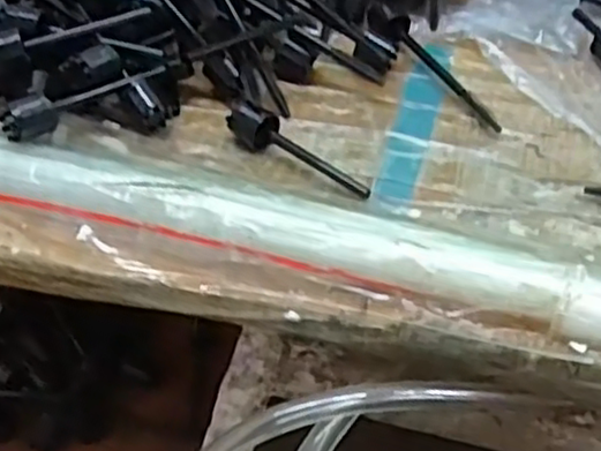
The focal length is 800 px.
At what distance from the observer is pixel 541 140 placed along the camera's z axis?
309mm

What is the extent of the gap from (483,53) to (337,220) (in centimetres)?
13.7

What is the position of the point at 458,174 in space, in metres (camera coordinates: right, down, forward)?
(0.058, -0.019, 0.293)

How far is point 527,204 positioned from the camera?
281 mm

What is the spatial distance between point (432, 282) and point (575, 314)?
4.2cm

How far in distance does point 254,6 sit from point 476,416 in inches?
7.50

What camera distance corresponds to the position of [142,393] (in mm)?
380

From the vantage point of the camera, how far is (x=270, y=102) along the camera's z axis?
1.037ft

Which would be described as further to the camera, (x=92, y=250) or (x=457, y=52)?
(x=457, y=52)

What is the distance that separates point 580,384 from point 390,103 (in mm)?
139

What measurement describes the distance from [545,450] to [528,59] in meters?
0.163

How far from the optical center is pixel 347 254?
0.246m

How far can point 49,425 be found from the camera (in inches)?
14.46

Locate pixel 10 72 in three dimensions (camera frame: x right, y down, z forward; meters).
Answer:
(-0.108, -0.057, 0.301)

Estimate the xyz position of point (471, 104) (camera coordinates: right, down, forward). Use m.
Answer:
(0.069, -0.049, 0.323)

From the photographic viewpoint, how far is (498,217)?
0.894ft

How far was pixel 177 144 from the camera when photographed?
0.305 m

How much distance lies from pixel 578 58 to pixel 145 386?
0.247 metres

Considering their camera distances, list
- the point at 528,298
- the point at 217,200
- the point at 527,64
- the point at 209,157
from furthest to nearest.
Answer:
the point at 527,64 → the point at 209,157 → the point at 217,200 → the point at 528,298

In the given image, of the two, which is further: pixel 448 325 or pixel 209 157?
pixel 209 157

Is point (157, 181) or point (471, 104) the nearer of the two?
point (157, 181)

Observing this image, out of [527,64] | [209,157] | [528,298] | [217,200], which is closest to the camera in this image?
[528,298]

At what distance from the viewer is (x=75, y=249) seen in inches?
10.44
